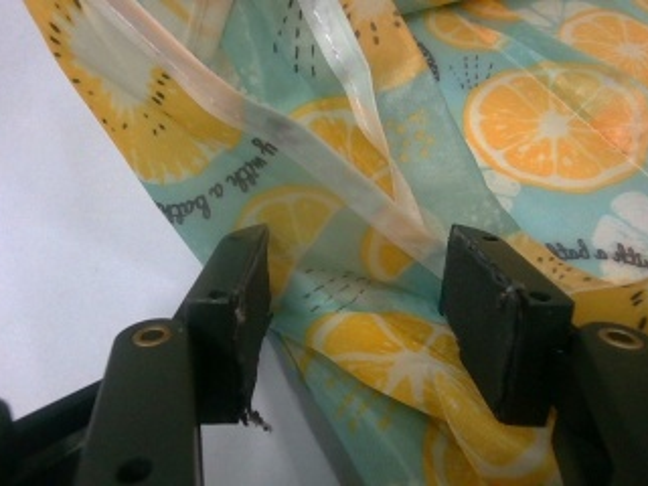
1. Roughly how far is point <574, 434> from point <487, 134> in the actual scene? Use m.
About 0.098 metres
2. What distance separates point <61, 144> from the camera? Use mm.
About 142 millimetres
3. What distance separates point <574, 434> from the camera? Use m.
About 0.063 metres
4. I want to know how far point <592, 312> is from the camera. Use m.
About 0.074 metres
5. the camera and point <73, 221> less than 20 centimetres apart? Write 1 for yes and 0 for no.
1
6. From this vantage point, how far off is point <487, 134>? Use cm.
About 13.8 centimetres
